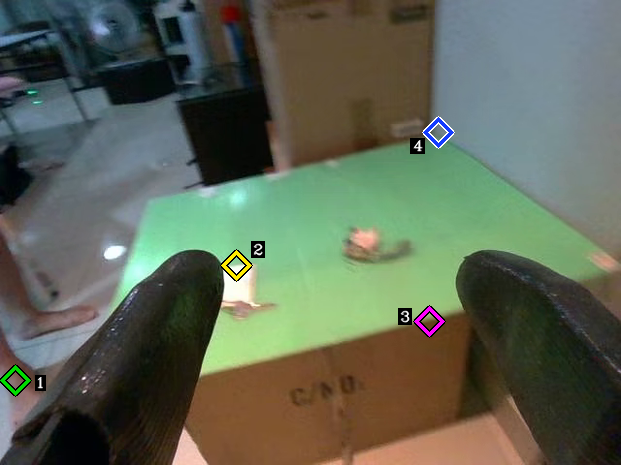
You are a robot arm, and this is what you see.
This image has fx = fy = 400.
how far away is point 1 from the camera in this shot I'd say 1.049 metres.
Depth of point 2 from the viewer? Point 2 sits about 0.592 metres away.
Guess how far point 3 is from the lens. 0.463 metres from the camera.
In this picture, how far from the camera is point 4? 0.873 metres or so.
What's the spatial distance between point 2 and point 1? Around 0.889 metres.
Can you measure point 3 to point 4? ~0.548 metres
